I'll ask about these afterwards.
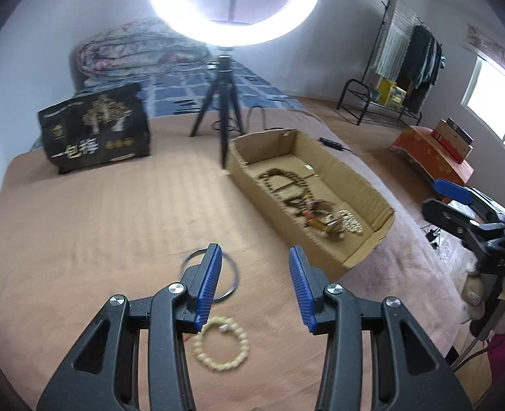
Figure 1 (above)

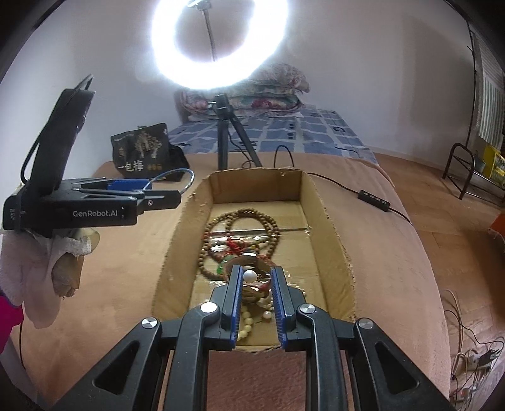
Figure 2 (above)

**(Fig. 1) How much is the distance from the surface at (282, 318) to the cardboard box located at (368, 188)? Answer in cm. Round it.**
25

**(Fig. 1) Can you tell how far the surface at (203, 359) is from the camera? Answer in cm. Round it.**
16

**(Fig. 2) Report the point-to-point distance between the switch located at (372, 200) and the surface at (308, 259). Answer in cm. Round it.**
20

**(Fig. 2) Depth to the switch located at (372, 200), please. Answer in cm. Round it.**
32

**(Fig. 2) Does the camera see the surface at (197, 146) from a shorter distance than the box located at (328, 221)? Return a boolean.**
False

